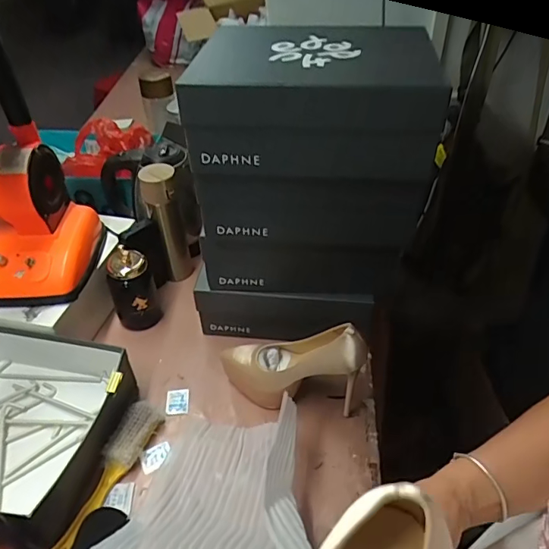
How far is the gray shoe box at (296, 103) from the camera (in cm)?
61.2
